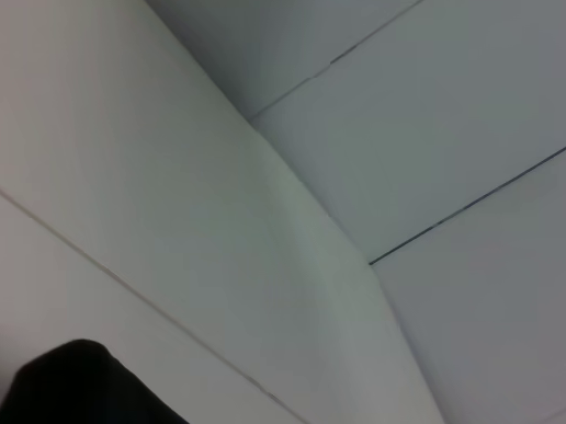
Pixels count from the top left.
In this picture, how far from the camera is the spot at [527, 229]?
~1.079 metres
By what amount is the spot at [534, 368] deeper than the spot at [75, 124]?
~0.524 metres
From this vantage point, how far off is the spot at [344, 100]?
~1.024 metres
Can you tell how far the spot at [371, 188] is from the camera?
~1.105 metres
Find the distance between the spot at [319, 53] and the camera.
~0.978 metres
What is the Euclidean distance between the spot at [319, 53] and the spot at [75, 124]?
~0.595 metres
